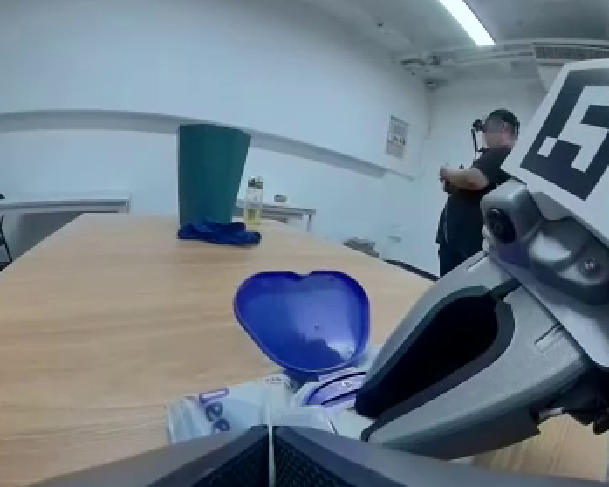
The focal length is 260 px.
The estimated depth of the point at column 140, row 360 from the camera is 15.9 cm.
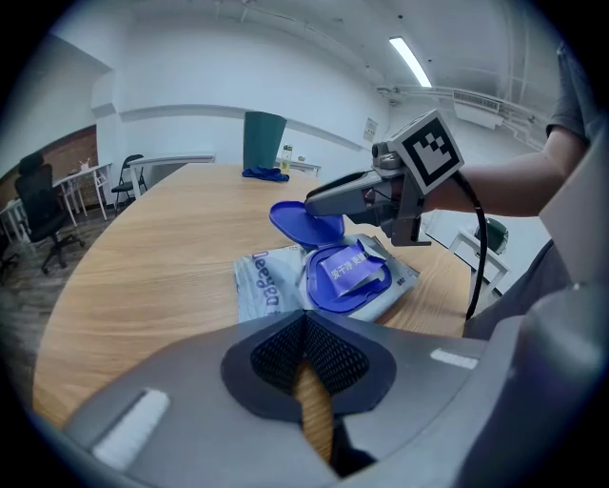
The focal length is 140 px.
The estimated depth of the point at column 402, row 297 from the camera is 15.2 cm.
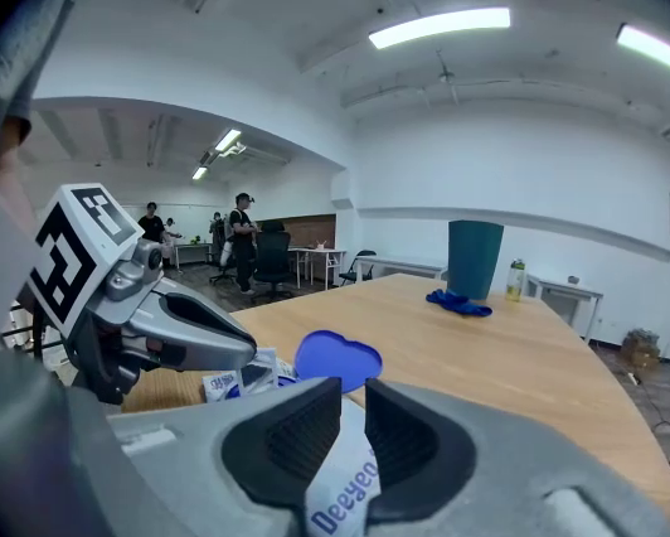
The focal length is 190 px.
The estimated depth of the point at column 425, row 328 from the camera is 37.4 cm.
